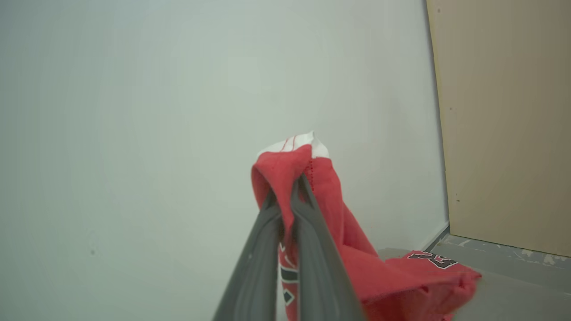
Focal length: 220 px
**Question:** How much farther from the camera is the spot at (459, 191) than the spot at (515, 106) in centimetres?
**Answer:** 29.8 cm

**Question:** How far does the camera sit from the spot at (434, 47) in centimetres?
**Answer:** 106.7 cm

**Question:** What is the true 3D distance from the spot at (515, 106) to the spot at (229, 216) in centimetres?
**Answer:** 121.3 cm

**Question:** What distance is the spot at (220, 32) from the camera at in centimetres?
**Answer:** 53.2 cm

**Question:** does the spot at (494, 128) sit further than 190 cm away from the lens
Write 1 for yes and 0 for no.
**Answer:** 0

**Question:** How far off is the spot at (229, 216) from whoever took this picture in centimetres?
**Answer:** 53.9 cm

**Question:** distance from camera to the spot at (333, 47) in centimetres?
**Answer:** 75.1 cm

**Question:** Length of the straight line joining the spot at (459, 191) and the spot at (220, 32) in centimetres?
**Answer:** 136.0 cm

